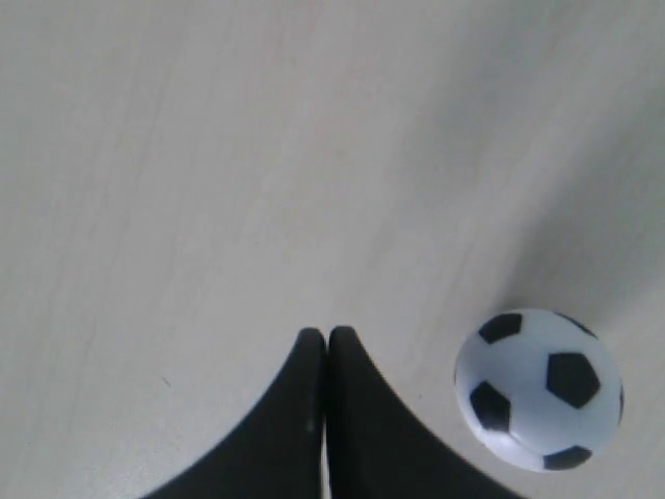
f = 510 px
The gripper must shift which way to line up with the ball at (x=538, y=387), left or right?
=> Right for the ball at (x=538, y=387).
